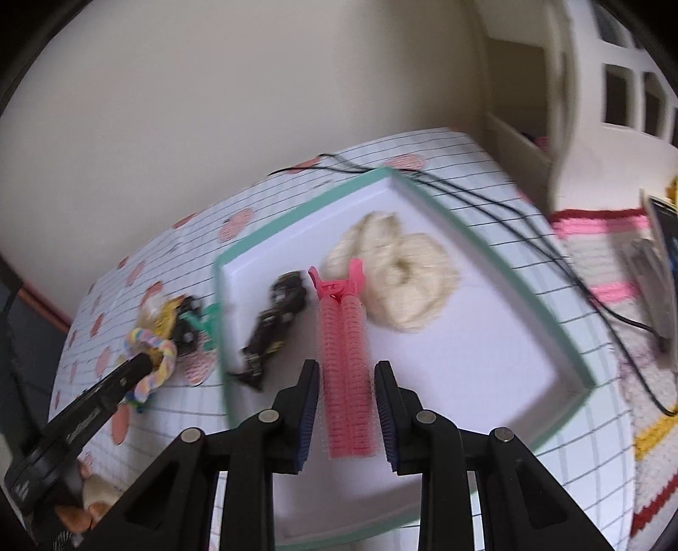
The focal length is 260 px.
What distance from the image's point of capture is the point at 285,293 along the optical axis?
0.208m

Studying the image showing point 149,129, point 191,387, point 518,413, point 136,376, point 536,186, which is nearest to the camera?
point 518,413

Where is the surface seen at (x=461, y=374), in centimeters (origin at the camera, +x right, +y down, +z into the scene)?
(8.0, 5.1, 15.8)

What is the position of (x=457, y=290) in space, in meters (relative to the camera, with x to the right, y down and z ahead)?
(0.090, -0.007, 0.192)

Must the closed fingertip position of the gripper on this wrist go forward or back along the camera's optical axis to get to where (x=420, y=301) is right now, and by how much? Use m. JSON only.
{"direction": "forward", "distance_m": 0.034}

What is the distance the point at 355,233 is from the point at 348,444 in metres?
0.169

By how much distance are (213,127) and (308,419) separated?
0.511 m

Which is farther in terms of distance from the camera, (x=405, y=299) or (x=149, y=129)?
(x=149, y=129)

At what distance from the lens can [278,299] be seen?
206 mm

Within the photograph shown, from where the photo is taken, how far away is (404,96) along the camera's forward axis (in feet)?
1.123

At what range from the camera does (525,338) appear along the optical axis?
0.153 meters

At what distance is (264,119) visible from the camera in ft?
1.211

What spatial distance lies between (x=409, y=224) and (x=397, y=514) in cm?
24.7

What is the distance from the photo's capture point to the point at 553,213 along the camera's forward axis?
0.194 meters

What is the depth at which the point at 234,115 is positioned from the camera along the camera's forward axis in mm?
353

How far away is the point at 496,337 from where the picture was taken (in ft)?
0.532

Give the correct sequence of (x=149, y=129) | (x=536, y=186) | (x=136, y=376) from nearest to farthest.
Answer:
1. (x=136, y=376)
2. (x=536, y=186)
3. (x=149, y=129)

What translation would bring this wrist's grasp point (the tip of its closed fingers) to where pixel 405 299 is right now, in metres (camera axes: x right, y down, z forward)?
(0.038, -0.037, 0.033)

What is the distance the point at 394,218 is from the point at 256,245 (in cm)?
17.0

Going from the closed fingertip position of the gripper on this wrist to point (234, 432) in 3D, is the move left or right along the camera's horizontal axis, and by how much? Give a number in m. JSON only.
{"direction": "left", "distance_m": 0.035}

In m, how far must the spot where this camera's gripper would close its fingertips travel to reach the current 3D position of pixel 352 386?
0.012

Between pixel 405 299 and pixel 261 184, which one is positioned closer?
pixel 405 299

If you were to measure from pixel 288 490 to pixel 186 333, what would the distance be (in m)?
0.184

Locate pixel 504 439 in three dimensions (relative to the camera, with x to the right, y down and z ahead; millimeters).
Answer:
(51, 44, 62)

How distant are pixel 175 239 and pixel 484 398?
1.822 feet

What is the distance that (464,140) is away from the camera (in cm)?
31.4
